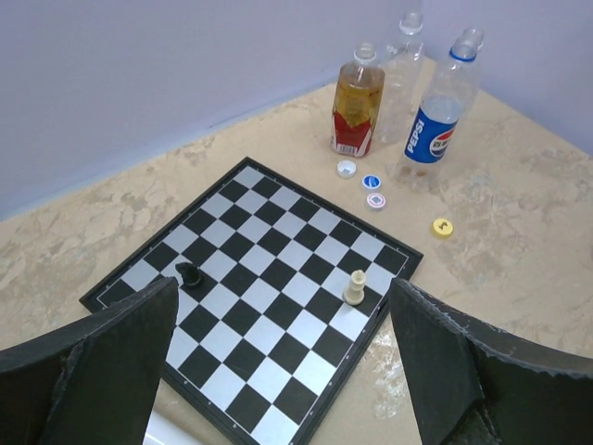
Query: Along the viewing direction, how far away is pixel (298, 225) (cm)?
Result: 51 cm
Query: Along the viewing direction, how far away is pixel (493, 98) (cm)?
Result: 74 cm
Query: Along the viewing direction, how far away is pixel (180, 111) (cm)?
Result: 63 cm
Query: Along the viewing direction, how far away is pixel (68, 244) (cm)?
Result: 51 cm
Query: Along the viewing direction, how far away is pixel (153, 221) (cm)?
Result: 54 cm
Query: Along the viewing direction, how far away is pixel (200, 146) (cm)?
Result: 64 cm
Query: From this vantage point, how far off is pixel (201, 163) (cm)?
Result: 61 cm
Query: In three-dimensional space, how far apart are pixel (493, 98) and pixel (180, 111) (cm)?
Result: 62 cm
